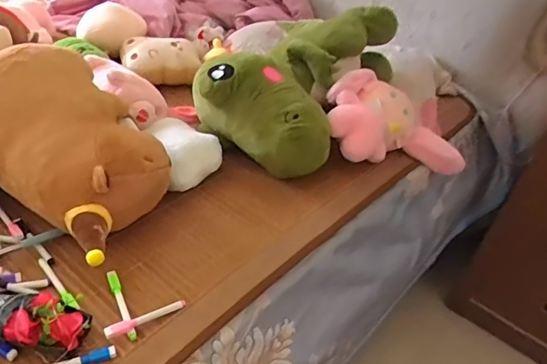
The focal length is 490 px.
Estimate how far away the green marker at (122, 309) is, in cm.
65.5
